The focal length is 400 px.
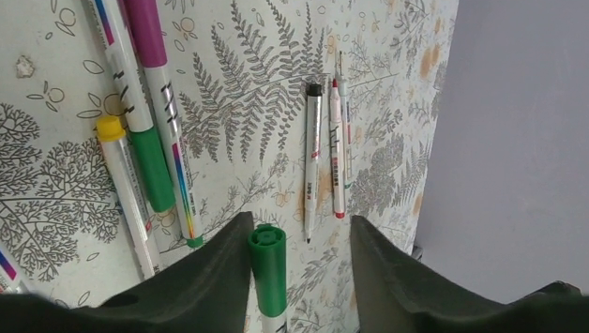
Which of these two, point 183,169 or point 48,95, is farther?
point 183,169

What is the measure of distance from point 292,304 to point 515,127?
0.474m

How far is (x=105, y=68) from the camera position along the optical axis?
16.5 centimetres

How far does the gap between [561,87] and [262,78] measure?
526mm

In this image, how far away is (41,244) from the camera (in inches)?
6.29

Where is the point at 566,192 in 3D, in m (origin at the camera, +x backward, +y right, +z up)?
(-0.599, 0.418, -0.040)

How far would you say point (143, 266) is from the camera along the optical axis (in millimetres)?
198

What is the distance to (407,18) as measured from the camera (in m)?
0.427

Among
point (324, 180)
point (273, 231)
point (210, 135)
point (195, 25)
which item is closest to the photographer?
point (273, 231)

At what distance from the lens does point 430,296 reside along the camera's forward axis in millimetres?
73

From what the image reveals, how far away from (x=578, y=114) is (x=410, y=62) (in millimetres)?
301

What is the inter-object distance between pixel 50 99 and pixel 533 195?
67.4cm

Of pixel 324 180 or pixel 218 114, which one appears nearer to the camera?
pixel 218 114

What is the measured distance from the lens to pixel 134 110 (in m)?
0.169

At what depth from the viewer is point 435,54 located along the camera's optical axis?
542mm

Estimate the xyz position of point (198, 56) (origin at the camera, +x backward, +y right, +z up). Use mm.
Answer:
(-203, -48, 55)

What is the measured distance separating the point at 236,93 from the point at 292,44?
59 millimetres

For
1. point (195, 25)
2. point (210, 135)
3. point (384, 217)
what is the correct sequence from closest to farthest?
point (195, 25) < point (210, 135) < point (384, 217)

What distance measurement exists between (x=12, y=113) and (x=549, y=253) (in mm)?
728

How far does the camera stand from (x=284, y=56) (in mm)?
262

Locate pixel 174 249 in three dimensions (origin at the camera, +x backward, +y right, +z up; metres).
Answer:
(-0.221, -0.065, -0.045)

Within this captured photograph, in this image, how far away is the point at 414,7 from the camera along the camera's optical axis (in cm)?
43.3

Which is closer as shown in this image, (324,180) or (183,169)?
(183,169)
